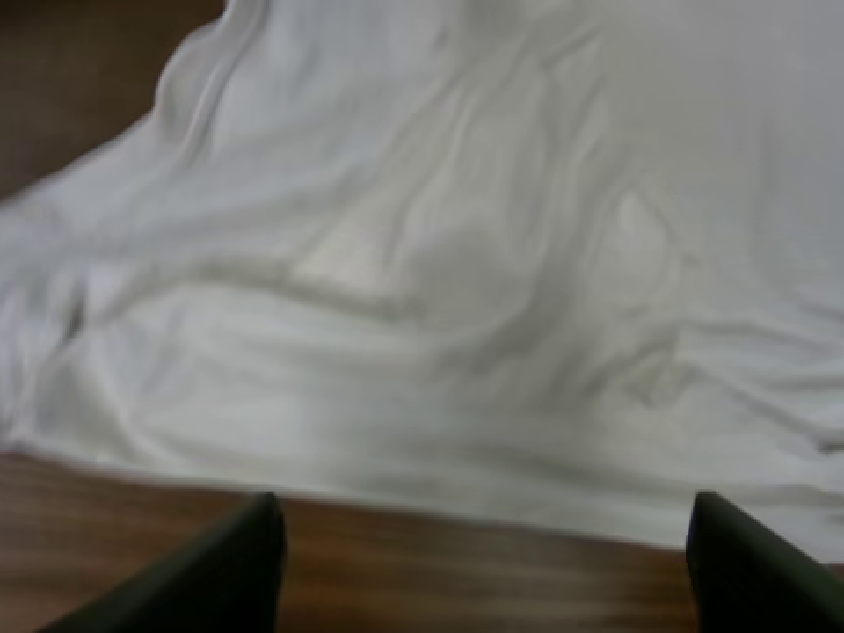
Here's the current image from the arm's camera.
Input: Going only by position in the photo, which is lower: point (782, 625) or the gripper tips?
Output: point (782, 625)
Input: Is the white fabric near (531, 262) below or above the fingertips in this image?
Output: above
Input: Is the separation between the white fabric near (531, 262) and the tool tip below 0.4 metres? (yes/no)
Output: yes
